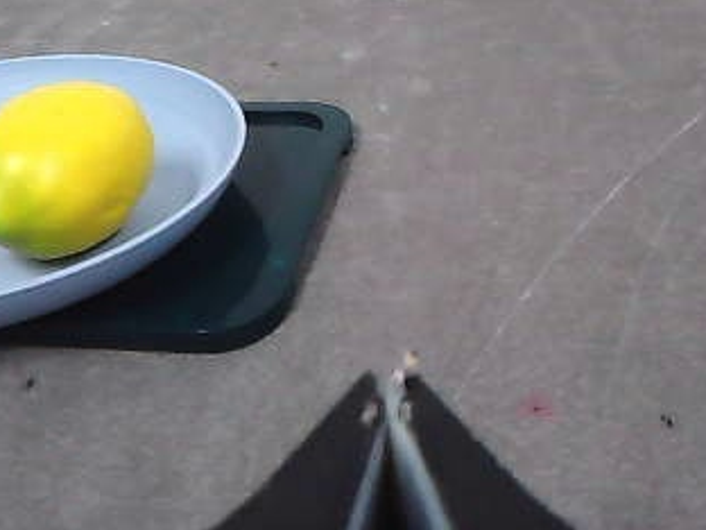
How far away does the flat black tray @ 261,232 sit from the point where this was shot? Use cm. Approximately 38.5 cm.
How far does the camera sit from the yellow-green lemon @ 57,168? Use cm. Approximately 34.1 cm.
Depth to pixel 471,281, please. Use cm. Approximately 35.8 cm.
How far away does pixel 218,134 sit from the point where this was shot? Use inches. Approximately 16.0 in.
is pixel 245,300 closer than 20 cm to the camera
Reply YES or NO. NO.
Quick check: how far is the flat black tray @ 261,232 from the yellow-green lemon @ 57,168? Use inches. Approximately 3.1 in.
